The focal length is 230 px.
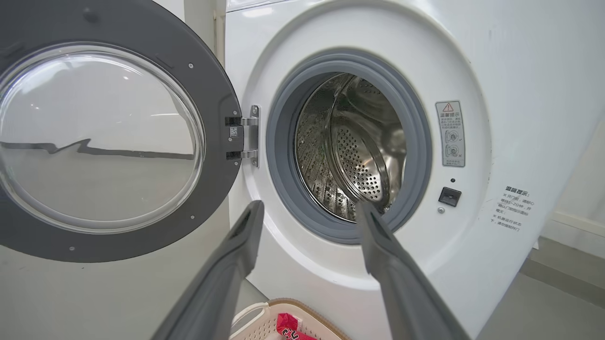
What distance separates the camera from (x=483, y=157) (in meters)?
0.26

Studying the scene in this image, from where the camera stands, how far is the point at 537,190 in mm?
225

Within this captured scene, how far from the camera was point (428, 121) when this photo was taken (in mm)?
298

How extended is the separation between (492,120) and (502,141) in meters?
0.03

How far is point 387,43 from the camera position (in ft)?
1.01

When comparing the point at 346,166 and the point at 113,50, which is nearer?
the point at 113,50

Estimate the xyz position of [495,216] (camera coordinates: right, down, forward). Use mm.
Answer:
(226, 55, 254)

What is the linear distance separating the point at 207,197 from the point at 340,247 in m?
0.30

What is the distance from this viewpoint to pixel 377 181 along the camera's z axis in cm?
73.4

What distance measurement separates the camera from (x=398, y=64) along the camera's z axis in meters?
0.31

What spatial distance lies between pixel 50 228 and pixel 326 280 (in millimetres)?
480

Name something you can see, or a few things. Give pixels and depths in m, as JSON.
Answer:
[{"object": "pale label", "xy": [449, 133], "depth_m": 0.284}, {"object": "washing machine", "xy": [473, 56], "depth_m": 0.241}]

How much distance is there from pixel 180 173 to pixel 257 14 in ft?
1.13

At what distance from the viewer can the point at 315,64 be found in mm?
389

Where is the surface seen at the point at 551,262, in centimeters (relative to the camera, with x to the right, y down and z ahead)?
(88.5, 32.5, 74.3)

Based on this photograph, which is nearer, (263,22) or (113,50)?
(113,50)

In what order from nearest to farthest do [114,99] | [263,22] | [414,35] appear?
[414,35] < [114,99] < [263,22]

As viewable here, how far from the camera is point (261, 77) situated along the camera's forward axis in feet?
1.59
